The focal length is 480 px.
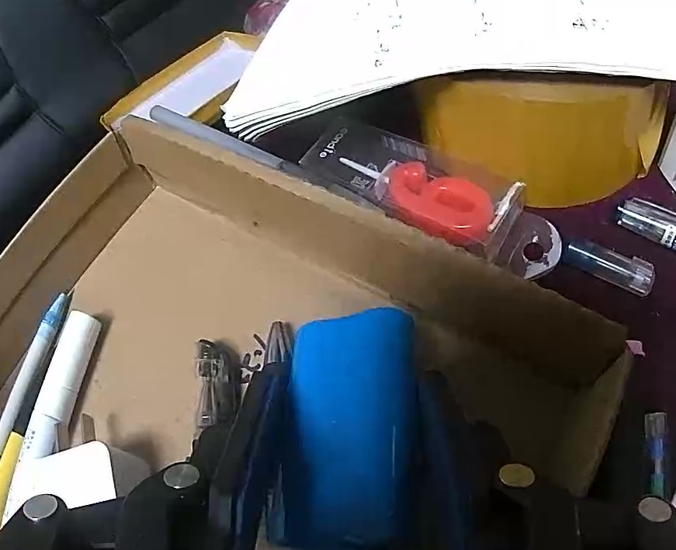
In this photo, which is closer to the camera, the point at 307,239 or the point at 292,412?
the point at 292,412

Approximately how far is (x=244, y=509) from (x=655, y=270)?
0.147 m

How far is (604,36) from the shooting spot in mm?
126

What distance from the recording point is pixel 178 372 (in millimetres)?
156

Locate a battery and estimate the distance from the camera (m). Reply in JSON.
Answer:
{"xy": [351, 431], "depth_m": 0.106}

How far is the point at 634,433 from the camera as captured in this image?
0.108 m

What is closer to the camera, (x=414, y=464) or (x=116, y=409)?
(x=414, y=464)

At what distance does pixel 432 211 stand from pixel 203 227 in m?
0.091

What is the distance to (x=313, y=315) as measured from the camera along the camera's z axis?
0.511 feet

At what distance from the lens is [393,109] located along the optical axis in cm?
19.0

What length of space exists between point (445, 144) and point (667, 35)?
0.096 meters

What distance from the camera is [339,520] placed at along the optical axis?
3.74 inches

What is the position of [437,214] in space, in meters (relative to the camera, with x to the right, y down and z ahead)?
(0.035, -0.021, 0.162)

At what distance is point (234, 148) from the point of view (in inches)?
6.21

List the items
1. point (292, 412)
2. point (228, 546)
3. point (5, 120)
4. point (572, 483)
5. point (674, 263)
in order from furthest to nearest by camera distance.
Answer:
point (5, 120) > point (674, 263) > point (292, 412) > point (572, 483) > point (228, 546)

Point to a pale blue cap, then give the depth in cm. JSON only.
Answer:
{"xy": [55, 311], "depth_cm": 17.9}

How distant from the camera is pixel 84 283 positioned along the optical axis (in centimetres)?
19.1

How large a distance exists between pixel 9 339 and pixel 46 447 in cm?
6.2

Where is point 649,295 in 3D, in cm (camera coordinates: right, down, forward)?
(10.5, 0.7, 13.6)
